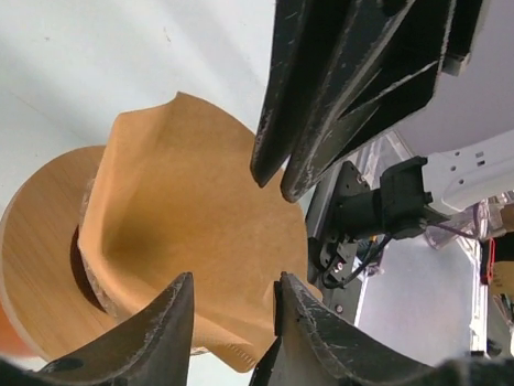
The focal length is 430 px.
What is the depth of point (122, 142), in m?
0.164
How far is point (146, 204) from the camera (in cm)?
21.0
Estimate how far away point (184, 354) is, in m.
0.122
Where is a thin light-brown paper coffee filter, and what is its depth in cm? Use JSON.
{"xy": [177, 205], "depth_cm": 21.3}
